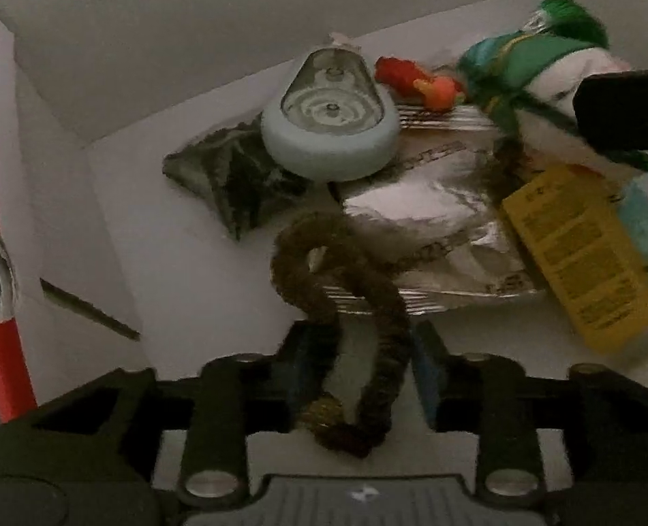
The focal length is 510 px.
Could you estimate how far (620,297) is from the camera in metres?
0.15

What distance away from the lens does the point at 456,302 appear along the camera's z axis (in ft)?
0.55

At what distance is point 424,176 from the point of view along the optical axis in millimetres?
170

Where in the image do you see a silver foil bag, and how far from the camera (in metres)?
(437, 235), 0.165 metres

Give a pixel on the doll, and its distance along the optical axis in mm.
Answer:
[546,99], 132 mm

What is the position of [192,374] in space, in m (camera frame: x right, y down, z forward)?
(-0.049, 0.042, 0.182)

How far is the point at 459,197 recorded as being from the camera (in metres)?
0.17

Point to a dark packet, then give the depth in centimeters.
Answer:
[232, 174], 17.4 centimeters

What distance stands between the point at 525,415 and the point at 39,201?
0.14m

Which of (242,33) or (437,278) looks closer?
(437,278)

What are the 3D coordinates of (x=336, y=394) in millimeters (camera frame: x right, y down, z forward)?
(4, 47, 178)

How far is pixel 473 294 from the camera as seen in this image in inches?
6.54

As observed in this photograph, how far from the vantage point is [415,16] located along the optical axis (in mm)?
238

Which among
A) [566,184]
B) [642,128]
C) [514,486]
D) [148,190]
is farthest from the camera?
[148,190]

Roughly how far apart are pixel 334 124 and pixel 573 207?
0.09m

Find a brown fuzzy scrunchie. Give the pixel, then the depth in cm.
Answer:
(362, 303), 16.4 cm

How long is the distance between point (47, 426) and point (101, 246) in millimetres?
118

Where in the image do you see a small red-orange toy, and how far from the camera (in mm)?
(416, 79), 184 mm

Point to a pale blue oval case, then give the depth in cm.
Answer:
(331, 123), 16.1 cm

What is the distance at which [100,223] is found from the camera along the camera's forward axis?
0.19 meters

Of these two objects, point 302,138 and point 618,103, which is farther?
point 302,138

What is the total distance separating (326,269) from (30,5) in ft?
0.46

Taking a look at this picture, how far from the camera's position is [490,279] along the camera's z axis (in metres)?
0.17
